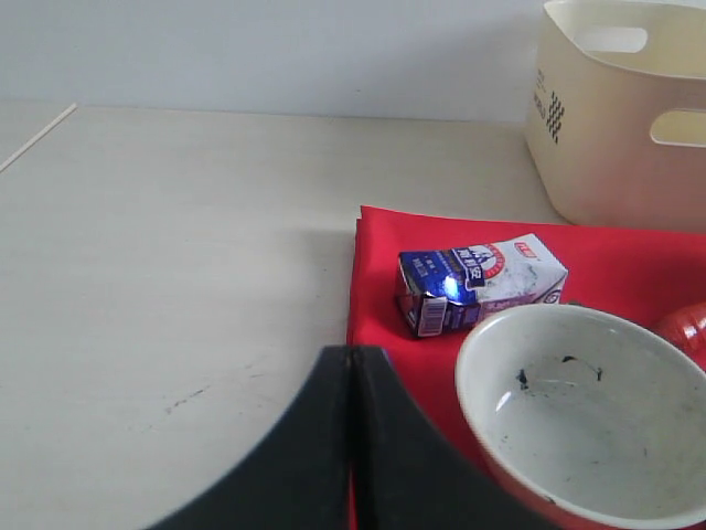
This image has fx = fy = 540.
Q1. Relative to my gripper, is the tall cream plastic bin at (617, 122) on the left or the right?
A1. Right.

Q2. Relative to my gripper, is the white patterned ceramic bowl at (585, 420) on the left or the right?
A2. Right.

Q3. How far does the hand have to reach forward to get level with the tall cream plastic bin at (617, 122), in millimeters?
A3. 315 millimeters.

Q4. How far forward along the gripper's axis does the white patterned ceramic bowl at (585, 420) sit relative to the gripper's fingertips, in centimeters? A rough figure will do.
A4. 15 centimeters.

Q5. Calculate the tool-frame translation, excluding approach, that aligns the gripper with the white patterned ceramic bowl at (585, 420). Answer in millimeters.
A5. 129 millimeters to the right, 128 millimeters down.

